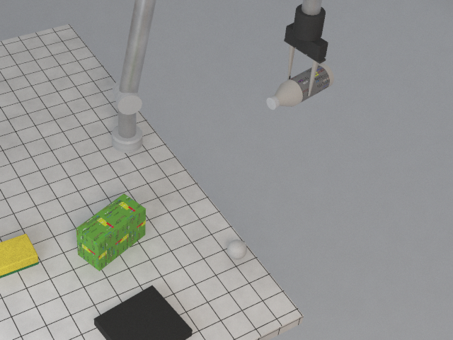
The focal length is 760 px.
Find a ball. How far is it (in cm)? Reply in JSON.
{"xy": [237, 249], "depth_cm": 150.7}
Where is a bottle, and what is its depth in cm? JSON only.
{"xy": [301, 87], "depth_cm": 176.0}
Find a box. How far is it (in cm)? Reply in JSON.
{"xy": [111, 231], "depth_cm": 145.1}
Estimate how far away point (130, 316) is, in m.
1.39
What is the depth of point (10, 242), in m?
1.48
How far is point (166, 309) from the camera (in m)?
1.41
